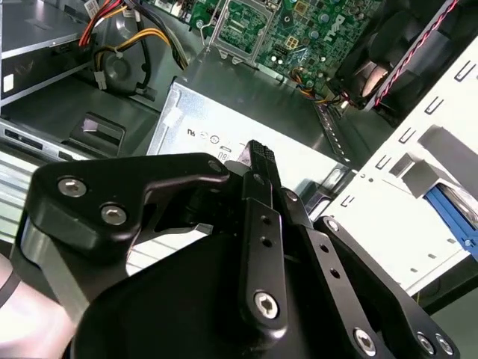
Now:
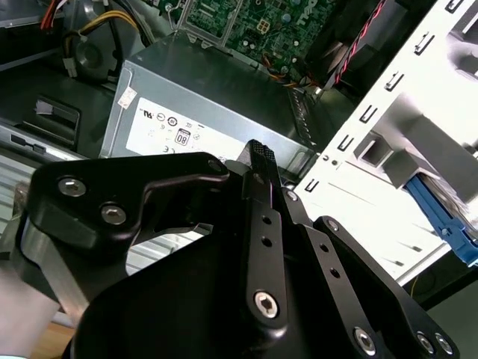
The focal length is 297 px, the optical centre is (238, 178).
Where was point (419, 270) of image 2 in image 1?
[434, 276]
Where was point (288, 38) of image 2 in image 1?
[315, 53]
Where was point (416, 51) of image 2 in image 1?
[457, 78]
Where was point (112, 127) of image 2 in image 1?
[156, 143]
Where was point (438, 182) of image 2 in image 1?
[459, 194]
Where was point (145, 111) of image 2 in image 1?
[188, 130]
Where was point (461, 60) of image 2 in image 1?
out of view
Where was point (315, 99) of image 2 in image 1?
[341, 112]
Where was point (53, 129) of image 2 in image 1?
[97, 145]
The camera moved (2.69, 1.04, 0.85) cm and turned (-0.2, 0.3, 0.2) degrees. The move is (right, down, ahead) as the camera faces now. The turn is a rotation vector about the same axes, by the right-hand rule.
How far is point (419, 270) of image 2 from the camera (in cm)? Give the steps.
Match in image 1: (434, 276)
Lens distortion: small
With the camera's turn undone = (434, 276) rotated by (0.2, -0.3, -0.2) degrees = (432, 274)
Parallax in x = 432 − 419 = 13 px
Pixels from centre = 432 − 238 = 194 px
Depth = (focal length × move right − pixels from centre × move ahead) ÷ parallax = (297 × 2.69 − 194 × 0.85) ÷ 13 = (798.93 − 164.9) ÷ 13 = 634.03 ÷ 13 = 48.8 cm
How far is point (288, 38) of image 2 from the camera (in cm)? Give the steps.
Match in image 1: (315, 53)
Lens distortion: small
With the camera's turn undone = (315, 53) rotated by (0.2, -0.3, -0.2) degrees = (313, 52)
Parallax in x = 313 − 288 = 25 px
Pixels from centre = 313 − 238 = 75 px
Depth = (focal length × move right − pixels from centre × move ahead) ÷ parallax = (297 × 2.69 − 75 × 0.85) ÷ 25 = (798.93 − 63.75) ÷ 25 = 735.18 ÷ 25 = 29.4 cm
